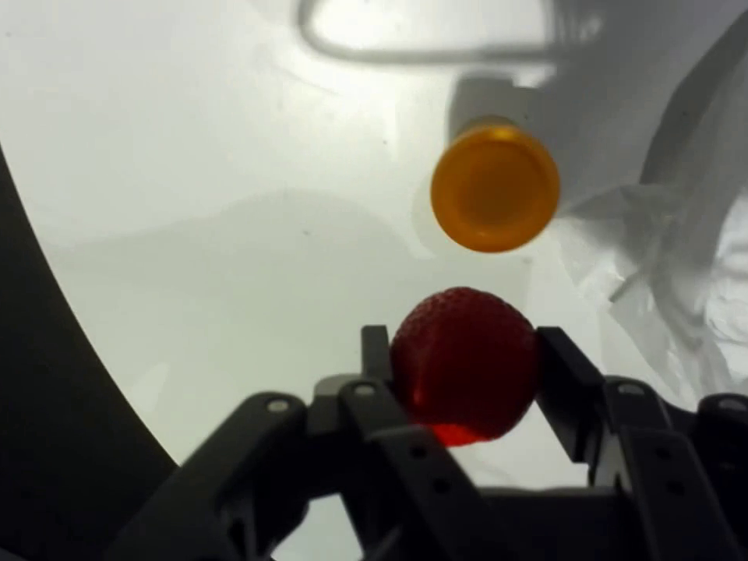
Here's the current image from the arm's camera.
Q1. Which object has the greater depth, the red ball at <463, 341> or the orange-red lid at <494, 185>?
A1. The orange-red lid

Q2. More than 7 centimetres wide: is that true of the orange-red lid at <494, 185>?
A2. No

